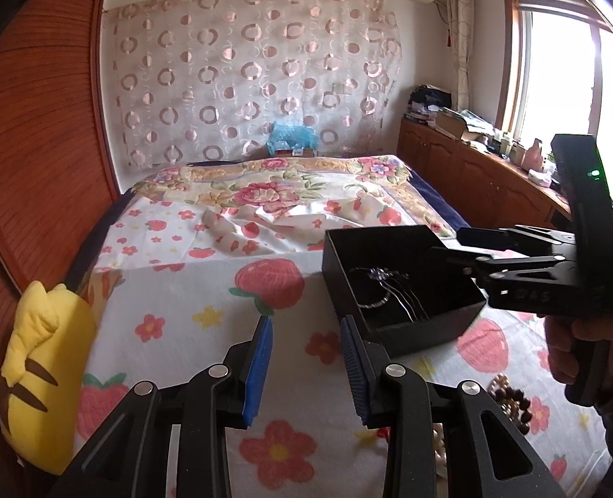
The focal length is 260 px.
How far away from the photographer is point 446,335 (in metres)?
0.199

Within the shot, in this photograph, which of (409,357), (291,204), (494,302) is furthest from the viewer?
(291,204)

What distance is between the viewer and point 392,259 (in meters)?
0.280

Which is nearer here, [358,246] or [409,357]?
[409,357]

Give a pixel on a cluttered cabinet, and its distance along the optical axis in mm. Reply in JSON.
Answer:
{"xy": [473, 168], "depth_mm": 1290}

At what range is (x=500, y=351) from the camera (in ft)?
0.653

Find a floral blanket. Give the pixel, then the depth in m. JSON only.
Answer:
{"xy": [266, 185], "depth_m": 1.098}

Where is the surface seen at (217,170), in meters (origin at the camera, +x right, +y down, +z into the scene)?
(-0.445, -0.397, 1.182)

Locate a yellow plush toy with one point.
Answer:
(47, 375)

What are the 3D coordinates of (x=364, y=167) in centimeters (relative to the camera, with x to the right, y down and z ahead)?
(30.8, -43.2, 128.1)

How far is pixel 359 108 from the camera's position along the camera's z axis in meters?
1.779

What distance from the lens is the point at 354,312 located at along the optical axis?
0.185 metres

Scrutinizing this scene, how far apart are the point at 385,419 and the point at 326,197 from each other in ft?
3.296

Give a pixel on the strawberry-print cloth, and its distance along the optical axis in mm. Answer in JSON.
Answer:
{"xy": [192, 292], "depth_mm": 253}

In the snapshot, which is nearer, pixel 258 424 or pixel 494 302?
pixel 494 302

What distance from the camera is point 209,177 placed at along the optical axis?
3.720 ft

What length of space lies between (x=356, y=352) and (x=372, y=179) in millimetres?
1235

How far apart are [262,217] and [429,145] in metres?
1.537

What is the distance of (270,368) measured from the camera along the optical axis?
0.637 ft

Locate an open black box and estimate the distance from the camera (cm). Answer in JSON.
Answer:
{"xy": [453, 325], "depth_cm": 18.9}

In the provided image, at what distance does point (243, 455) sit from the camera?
5.24 inches

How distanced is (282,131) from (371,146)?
72.8 centimetres
